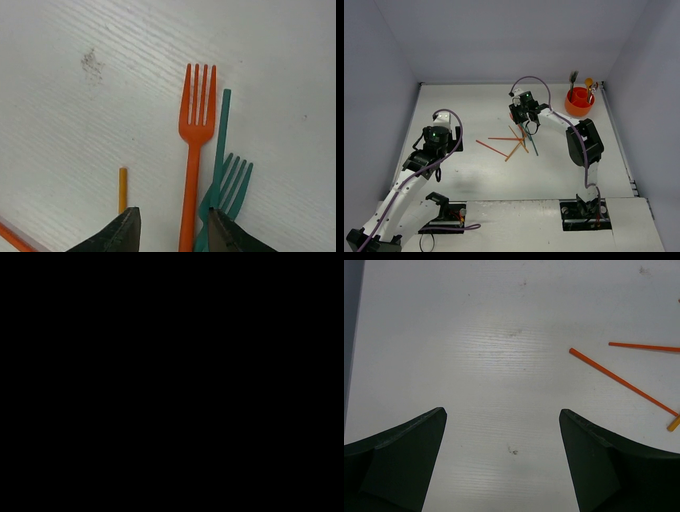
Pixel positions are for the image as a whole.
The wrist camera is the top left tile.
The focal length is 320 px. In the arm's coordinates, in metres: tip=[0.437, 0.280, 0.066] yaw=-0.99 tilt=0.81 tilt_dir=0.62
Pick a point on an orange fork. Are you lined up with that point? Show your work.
Orange fork: at (196, 116)
Spot straight below the gripper: (177, 198)
Gap right in the picture ≈ 0.012 m
Gap up in the picture ≈ 0.053 m
Picture right, in the arm's axes = (cos(yaw), sin(yaw)) = (cos(-0.99), sin(-0.99)) = (0.549, -0.836)
Picture up, in the arm's axes = (-sin(yaw), cos(yaw)) = (0.836, 0.549)
Move = gap right * picture right + gap up * picture up = 0.012 * (0.549, -0.836) + 0.053 * (0.836, 0.549) = (0.051, 0.019) m
Target = tip + move = (0.437, 0.280) + (0.051, 0.019) = (0.488, 0.299) m
Distance to move = sqrt(0.051^2 + 0.019^2) = 0.054 m
Lined up (within 0.02 m)? 0.054 >= 0.02, so no
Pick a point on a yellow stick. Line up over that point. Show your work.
Yellow stick: at (122, 189)
Spot straight below the gripper: (177, 198)
Gap right in the picture ≈ -0.036 m
Gap up in the picture ≈ 0.006 m
Picture right, in the arm's axes = (cos(yaw), sin(yaw)) = (cos(-0.99), sin(-0.99)) = (0.549, -0.836)
Picture up, in the arm's axes = (-sin(yaw), cos(yaw)) = (0.836, 0.549)
Move = gap right * picture right + gap up * picture up = -0.036 * (0.549, -0.836) + 0.006 * (0.836, 0.549) = (-0.015, 0.033) m
Target = tip + move = (0.437, 0.280) + (-0.015, 0.033) = (0.422, 0.313) m
Distance to move = sqrt((-0.015)^2 + 0.033^2) = 0.036 m
Lined up before moving (within 0.02 m)? 0.036 >= 0.02, so no
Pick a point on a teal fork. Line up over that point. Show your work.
Teal fork: at (235, 180)
Spot straight below the gripper: (177, 198)
Gap right in the picture ≈ 0.037 m
Gap up in the picture ≈ 0.012 m
Picture right, in the arm's axes = (cos(yaw), sin(yaw)) = (cos(-0.99), sin(-0.99)) = (0.549, -0.836)
Picture up, in the arm's axes = (-sin(yaw), cos(yaw)) = (0.836, 0.549)
Move = gap right * picture right + gap up * picture up = 0.037 * (0.549, -0.836) + 0.012 * (0.836, 0.549) = (0.030, -0.024) m
Target = tip + move = (0.437, 0.280) + (0.030, -0.024) = (0.467, 0.256) m
Distance to move = sqrt(0.030^2 + (-0.024)^2) = 0.038 m
Lined up before moving (within 0.02 m)? 0.038 >= 0.02, so no
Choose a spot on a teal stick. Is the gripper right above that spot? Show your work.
Teal stick: at (221, 136)
Spot straight below the gripper: (177, 198)
Gap right in the picture ≈ 0.028 m
Gap up in the picture ≈ 0.040 m
Picture right, in the arm's axes = (cos(yaw), sin(yaw)) = (cos(-0.99), sin(-0.99)) = (0.549, -0.836)
Picture up, in the arm's axes = (-sin(yaw), cos(yaw)) = (0.836, 0.549)
Move = gap right * picture right + gap up * picture up = 0.028 * (0.549, -0.836) + 0.040 * (0.836, 0.549) = (0.049, -0.001) m
Target = tip + move = (0.437, 0.280) + (0.049, -0.001) = (0.486, 0.279) m
Distance to move = sqrt(0.049^2 + (-0.001)^2) = 0.049 m
Lined up (within 0.02 m)? 0.049 >= 0.02, so no
